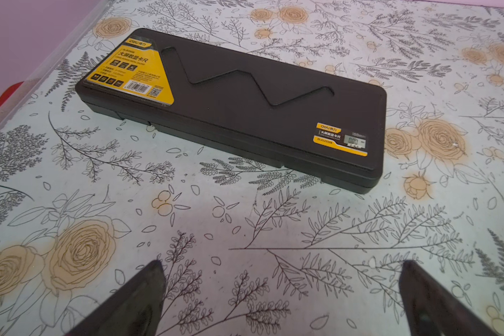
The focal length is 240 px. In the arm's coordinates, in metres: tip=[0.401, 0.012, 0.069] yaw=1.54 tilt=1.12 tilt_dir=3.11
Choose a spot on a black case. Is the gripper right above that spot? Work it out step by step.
Black case: at (233, 104)
Where the gripper would land: (280, 295)
Gap right in the picture ≈ -0.038 m
Gap up in the picture ≈ 0.115 m
Picture right, in the arm's axes = (cos(yaw), sin(yaw)) = (cos(1.54), sin(1.54)) = (0.031, 1.000)
Picture up, in the arm's axes = (-sin(yaw), cos(yaw)) = (-1.000, 0.031)
Move = gap right × picture right + gap up × picture up = -0.038 × (0.031, 1.000) + 0.115 × (-1.000, 0.031) = (-0.116, -0.034) m
New position = tip + move = (0.401, 0.012) + (-0.116, -0.034) = (0.285, -0.022) m
Length of the move = √((-0.116)² + (-0.034)²) = 0.121 m
Lined up (within 0.02 m)? 0.121 ≥ 0.02, so no
